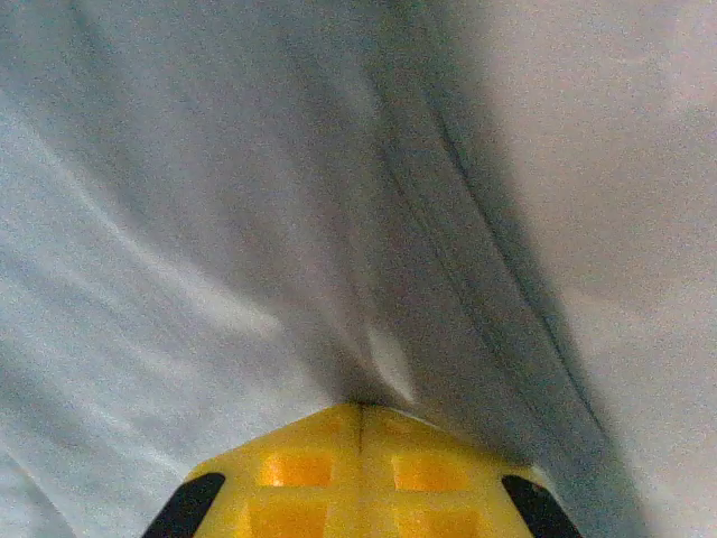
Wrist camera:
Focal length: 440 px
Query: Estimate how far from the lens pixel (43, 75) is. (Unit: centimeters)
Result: about 6.6 centimeters
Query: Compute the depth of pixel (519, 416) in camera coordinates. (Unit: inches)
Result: about 3.0 inches
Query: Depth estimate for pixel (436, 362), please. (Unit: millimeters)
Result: about 74 millimeters
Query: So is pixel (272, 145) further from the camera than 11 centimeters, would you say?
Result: no
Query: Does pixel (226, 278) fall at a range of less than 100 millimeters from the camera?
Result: yes
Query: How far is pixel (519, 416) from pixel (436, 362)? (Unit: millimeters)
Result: about 17 millimeters
